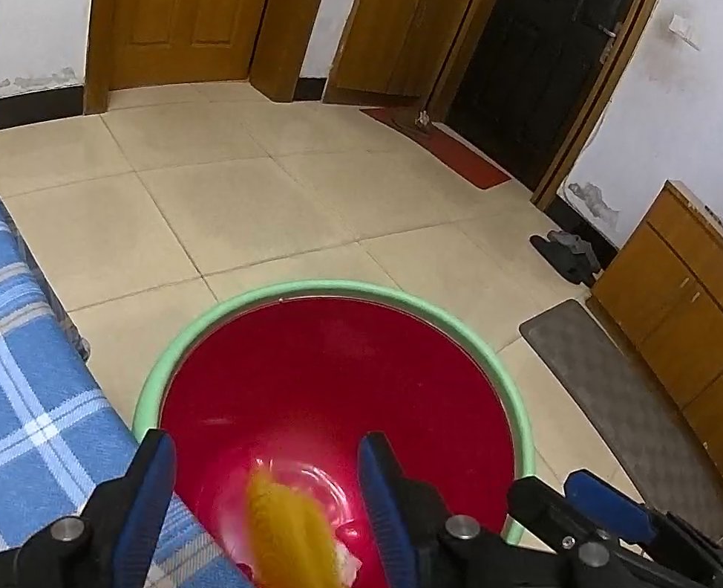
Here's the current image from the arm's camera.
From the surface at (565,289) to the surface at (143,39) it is 6.4 feet.
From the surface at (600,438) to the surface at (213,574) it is 4.2 feet.
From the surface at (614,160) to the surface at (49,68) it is 7.7 feet.
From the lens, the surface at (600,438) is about 3.8 feet away.
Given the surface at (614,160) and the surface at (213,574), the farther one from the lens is the surface at (614,160).
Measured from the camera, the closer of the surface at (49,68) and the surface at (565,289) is the surface at (49,68).
